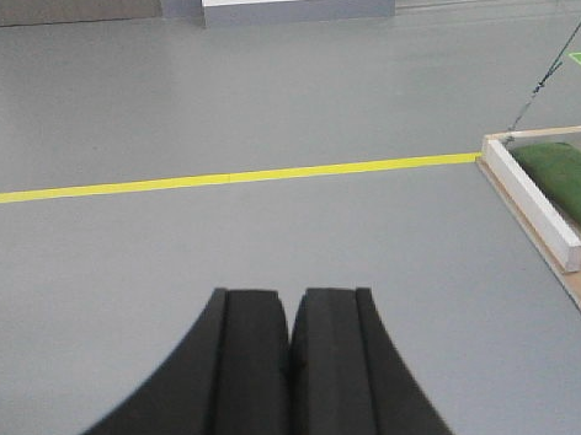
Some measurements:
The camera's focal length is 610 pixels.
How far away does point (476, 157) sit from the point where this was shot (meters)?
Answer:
~1.84 metres
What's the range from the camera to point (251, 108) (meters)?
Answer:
~2.20 metres
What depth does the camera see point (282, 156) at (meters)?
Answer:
~1.91 metres
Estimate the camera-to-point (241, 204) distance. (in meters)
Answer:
~1.71 metres
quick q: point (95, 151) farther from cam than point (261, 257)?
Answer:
yes
